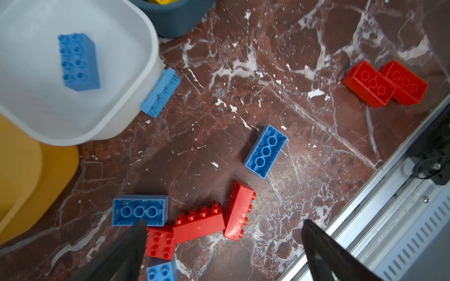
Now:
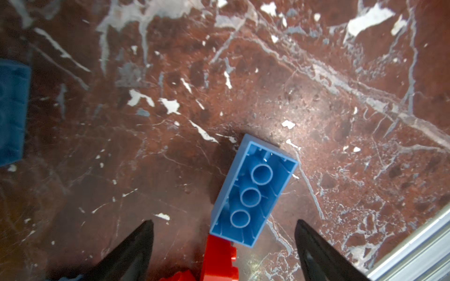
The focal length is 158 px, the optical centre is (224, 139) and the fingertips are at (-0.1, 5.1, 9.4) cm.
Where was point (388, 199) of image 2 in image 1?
[332, 177]
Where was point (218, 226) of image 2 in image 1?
[250, 162]
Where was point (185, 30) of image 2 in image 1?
[246, 82]
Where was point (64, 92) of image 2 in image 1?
[189, 93]
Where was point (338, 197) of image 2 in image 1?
[307, 171]
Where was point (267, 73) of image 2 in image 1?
[276, 104]
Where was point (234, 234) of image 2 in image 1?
[256, 169]
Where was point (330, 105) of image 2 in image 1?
[302, 123]
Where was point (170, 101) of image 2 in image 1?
[233, 106]
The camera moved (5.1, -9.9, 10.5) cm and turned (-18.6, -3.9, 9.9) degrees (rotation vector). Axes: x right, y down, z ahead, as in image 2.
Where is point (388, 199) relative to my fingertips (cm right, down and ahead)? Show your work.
Same point in image 1: (332, 177)
Lens distortion: small
Corrected for the turn = (332, 177) rotated by (18.6, 3.9, -9.9) degrees = (349, 105)
Disparity in y = 105 - 199 = -94 px
Pixels from centre = 105 - 139 = -34 px
Depth = (focal length × move down - pixels from centre × move ahead) / disparity = (158 × (-9.9) - (-34) × 10.5) / (-94) = (-1564.2 - (-357)) / (-94) = -1207.2 / (-94) = 12.8 cm
Right of the camera ≈ 13.4 cm
Down from the camera ≈ 4.5 cm
Offset = (right, down, depth) - fingertips = (13.4, 4.5, 12.8) - (-0.1, 5.1, 9.4) = (13.5, -0.6, 3.4) cm
Would closing now pinch that exact spot? no
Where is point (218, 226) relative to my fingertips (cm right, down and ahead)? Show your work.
Same point in image 1: (250, 162)
Lens distortion: small
Corrected for the turn = (250, 162) rotated by (18.6, 3.9, -9.9) degrees = (261, 104)
Disparity in y = 104 - 226 = -122 px
Pixels from centre = 104 - 139 = -35 px
Depth = (focal length × move down - pixels from centre × move ahead) / disparity = (158 × (-9.9) - (-35) × 10.5) / (-122) = (-1564.2 - (-367.5)) / (-122) = -1196.7 / (-122) = 9.8 cm
Right of the camera ≈ -0.4 cm
Down from the camera ≈ 5.0 cm
Offset = (right, down, depth) - fingertips = (-0.4, 5.0, 9.8) - (-0.1, 5.1, 9.4) = (-0.3, -0.1, 0.4) cm
Would closing now pinch that exact spot? yes
